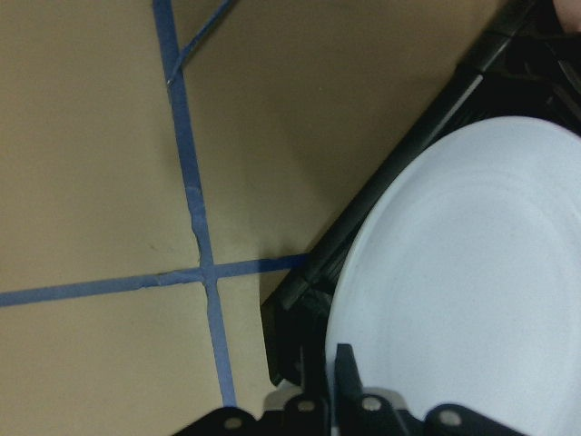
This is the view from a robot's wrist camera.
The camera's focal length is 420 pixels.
The distance from the camera to the point at [172, 244] is 26.3 cm.
Of the point at [224, 274] and the point at [305, 47], the one sitting further away is the point at [224, 274].
The camera depth at the point at [266, 239] is 27.2 cm.
The direct distance between the point at [172, 244] and the point at [266, 239] works out to 5.9 cm.
The depth gap between the point at [367, 354] and the farther point at [210, 332] is 9.6 cm.
The segment joining the point at [212, 81] and the point at [224, 274] has a length of 12.0 cm.
Going straight from the point at [367, 354] to the point at [210, 332] covers 13.3 cm.
